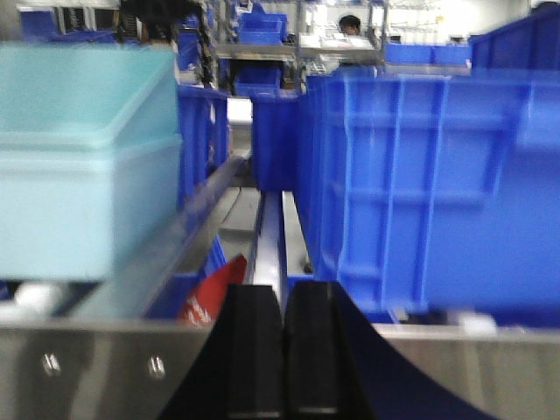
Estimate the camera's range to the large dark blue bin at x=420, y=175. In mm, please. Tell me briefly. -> Looks like 290 mm.
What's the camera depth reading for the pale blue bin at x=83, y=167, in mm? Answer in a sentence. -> The depth is 317 mm.
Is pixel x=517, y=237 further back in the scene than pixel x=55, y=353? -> yes
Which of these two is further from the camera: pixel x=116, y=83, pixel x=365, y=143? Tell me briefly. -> pixel x=116, y=83
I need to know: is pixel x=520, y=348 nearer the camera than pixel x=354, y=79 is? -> yes
